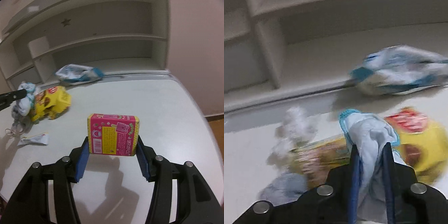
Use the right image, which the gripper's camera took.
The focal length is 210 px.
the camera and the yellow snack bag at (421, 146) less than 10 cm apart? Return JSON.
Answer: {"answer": false}
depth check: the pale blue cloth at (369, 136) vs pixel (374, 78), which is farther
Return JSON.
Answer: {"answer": "pixel (374, 78)"}
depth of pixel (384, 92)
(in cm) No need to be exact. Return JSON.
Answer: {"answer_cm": 26}
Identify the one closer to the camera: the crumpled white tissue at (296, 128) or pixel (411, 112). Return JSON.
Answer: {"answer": "pixel (411, 112)"}
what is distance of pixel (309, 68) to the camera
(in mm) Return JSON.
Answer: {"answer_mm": 343}
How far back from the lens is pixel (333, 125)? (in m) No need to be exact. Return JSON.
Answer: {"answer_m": 0.25}
